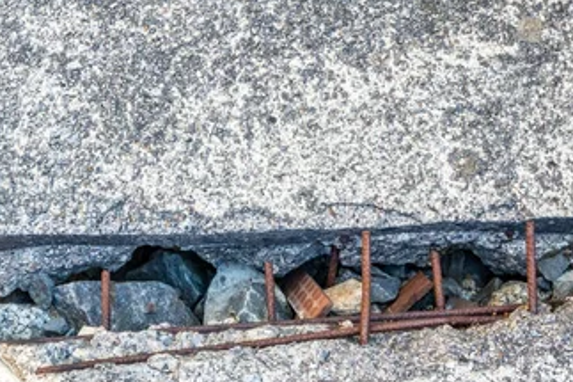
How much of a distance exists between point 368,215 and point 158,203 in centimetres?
45

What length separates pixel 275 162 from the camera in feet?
6.36

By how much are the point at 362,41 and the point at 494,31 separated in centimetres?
30

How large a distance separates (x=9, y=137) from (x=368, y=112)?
0.78m

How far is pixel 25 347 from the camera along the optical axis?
1.90 meters

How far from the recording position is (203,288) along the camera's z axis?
210 centimetres

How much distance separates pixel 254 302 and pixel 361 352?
0.28 m

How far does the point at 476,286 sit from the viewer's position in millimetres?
2110

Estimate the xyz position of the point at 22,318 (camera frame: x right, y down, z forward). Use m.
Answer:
(-0.59, 0.28, 1.99)

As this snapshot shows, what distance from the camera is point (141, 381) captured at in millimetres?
1813

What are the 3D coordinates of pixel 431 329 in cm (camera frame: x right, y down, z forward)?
(31, 30, 191)

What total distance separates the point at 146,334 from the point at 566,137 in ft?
3.31

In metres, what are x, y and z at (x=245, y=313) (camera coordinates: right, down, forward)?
(-0.09, 0.27, 2.00)

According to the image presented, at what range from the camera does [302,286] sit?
204 cm

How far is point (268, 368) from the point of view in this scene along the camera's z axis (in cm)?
183

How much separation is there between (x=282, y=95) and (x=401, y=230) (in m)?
0.39

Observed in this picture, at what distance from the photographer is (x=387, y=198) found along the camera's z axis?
192 cm

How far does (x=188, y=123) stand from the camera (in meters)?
1.96
